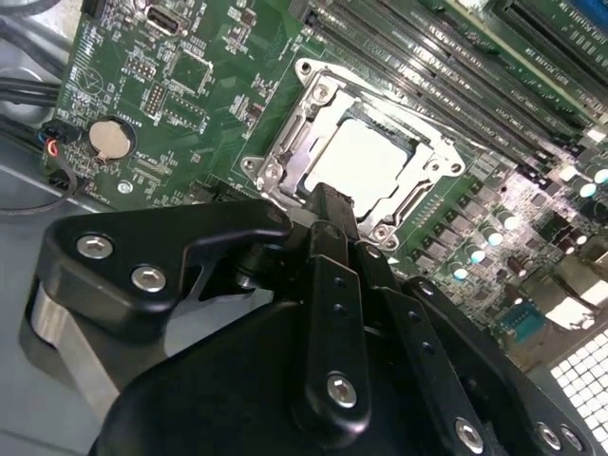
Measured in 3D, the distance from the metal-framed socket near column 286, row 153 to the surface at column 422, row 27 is 8.4 cm.
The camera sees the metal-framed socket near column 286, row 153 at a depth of 19.2 cm.
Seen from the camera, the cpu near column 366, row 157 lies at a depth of 19.0 cm.
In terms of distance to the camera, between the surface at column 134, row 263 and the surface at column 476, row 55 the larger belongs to the surface at column 476, row 55.
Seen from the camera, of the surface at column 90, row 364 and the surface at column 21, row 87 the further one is the surface at column 21, row 87.
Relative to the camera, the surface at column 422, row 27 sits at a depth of 16.6 cm.
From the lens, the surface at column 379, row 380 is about 7.8 cm away.
